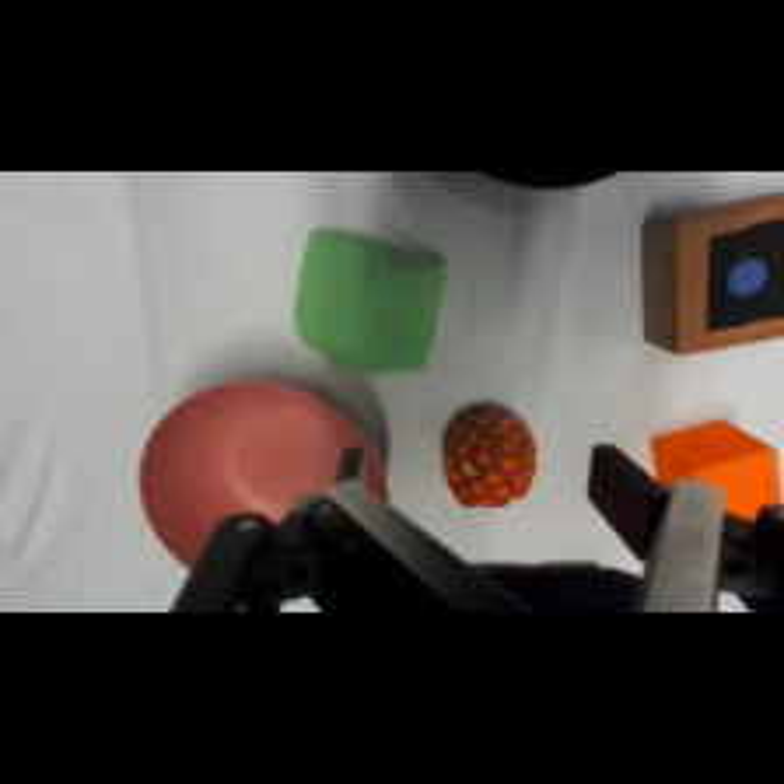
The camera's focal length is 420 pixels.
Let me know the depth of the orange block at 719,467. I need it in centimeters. 29.7 centimeters
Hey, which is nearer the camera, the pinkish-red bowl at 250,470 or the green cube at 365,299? the green cube
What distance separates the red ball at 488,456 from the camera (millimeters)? 299 millimeters
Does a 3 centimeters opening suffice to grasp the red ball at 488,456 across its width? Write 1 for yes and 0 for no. 0
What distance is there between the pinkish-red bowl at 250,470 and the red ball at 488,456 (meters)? 0.198 meters
